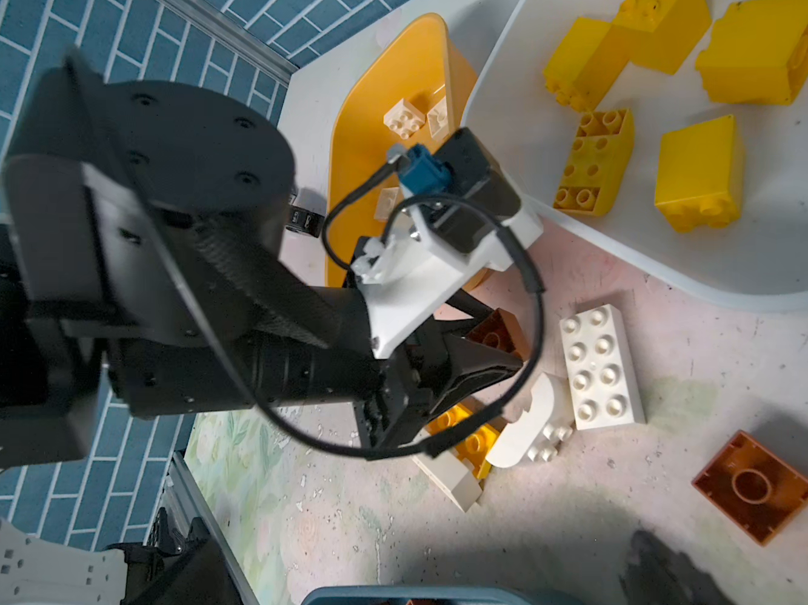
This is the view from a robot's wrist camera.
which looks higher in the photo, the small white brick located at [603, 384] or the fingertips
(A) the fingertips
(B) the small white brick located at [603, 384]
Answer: (B) the small white brick located at [603, 384]
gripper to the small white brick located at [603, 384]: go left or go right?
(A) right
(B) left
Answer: (A) right
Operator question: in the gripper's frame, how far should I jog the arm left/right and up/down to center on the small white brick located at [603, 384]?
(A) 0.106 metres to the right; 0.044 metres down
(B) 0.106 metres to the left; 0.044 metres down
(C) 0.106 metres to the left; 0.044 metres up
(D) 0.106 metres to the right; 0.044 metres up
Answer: (A) 0.106 metres to the right; 0.044 metres down
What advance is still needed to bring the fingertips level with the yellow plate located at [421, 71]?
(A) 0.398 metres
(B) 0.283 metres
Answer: (A) 0.398 metres
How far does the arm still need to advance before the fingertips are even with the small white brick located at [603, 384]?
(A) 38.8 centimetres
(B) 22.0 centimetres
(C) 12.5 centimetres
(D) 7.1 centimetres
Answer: (C) 12.5 centimetres
